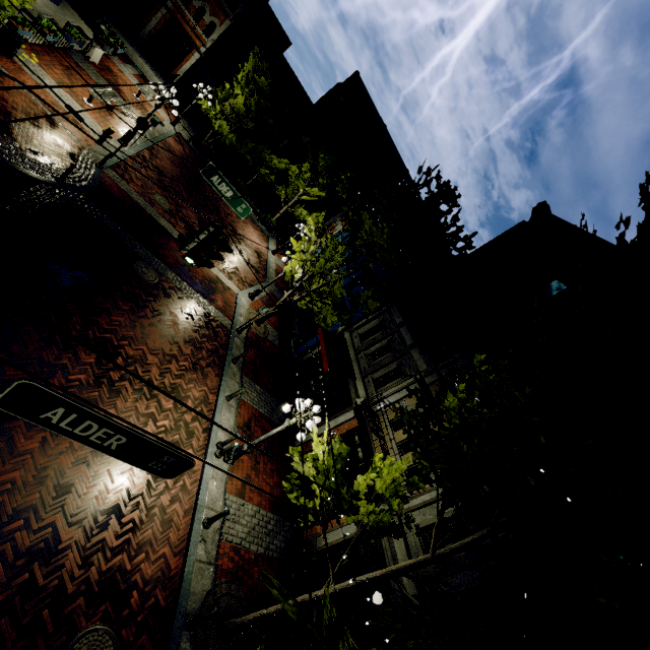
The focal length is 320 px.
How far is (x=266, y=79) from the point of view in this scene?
72.3 feet

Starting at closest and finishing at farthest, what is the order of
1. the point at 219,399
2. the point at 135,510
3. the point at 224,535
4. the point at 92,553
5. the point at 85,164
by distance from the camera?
1. the point at 92,553
2. the point at 135,510
3. the point at 224,535
4. the point at 219,399
5. the point at 85,164

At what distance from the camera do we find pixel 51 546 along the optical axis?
5984 millimetres

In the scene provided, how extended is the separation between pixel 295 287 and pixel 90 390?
967cm

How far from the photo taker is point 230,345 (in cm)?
1405

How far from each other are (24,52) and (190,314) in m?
12.4

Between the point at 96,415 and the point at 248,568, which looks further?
the point at 248,568

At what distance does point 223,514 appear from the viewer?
843cm

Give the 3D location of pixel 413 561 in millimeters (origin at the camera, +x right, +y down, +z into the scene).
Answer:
(1646, 4374, 6020)

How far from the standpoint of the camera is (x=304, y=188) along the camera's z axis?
84.1 ft

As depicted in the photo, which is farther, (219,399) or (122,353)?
(219,399)

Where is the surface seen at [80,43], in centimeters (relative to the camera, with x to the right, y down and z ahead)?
(-1174, -1354, 1562)

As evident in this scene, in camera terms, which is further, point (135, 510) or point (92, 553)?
point (135, 510)

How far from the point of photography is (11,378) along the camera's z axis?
22.5ft

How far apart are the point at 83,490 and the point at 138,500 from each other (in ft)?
4.12

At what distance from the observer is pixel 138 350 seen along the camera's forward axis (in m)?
10.0

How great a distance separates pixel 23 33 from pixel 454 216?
18729 mm

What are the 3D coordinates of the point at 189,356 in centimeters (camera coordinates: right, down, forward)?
(-491, 116, 1178)

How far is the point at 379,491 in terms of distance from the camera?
7.88m

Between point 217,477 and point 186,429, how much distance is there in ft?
5.75

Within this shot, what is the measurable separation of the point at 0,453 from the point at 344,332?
1345cm

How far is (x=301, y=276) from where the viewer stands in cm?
1634

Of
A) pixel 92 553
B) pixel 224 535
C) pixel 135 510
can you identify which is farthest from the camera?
pixel 224 535
